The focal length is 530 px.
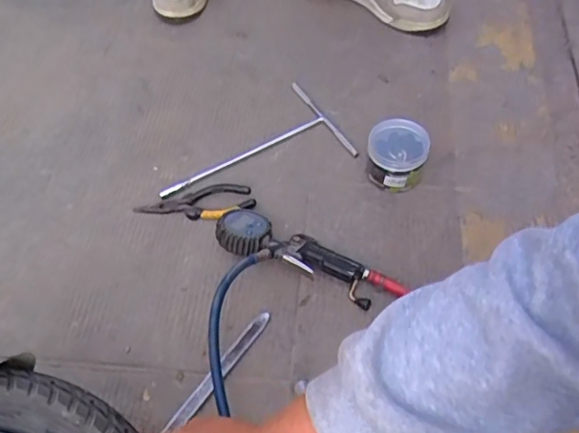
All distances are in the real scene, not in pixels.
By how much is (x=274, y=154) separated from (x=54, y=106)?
1.266 feet

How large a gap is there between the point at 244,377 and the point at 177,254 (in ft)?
0.643

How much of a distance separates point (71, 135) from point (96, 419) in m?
0.554

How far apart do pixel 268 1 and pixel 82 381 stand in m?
0.734

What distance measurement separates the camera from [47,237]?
0.749 meters

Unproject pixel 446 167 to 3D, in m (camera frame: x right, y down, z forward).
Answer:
(0.235, -0.074, 0.800)

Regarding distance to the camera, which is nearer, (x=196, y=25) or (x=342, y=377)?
(x=342, y=377)

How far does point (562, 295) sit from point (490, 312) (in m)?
0.039

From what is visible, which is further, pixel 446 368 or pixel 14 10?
pixel 14 10

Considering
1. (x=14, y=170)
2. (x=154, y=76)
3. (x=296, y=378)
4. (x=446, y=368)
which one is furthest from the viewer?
(x=154, y=76)

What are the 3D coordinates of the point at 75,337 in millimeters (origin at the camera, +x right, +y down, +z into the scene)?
(-268, 151, 669)

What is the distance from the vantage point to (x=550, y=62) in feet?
3.089

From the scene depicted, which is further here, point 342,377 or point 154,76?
point 154,76

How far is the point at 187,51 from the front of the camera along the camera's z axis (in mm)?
942

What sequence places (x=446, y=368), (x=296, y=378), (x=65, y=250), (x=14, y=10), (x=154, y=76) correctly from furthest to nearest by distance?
(x=14, y=10) → (x=154, y=76) → (x=65, y=250) → (x=296, y=378) → (x=446, y=368)

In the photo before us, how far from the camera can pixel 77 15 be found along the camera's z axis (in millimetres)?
1014

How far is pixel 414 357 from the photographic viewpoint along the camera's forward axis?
312 mm

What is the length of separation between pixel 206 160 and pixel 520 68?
1.891ft

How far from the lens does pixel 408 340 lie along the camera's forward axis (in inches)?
12.53

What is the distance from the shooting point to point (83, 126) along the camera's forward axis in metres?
0.866

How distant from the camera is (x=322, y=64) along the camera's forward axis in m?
0.923

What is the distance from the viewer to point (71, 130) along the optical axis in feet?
2.832

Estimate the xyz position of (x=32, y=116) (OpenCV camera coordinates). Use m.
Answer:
(-0.420, -0.164, 0.876)
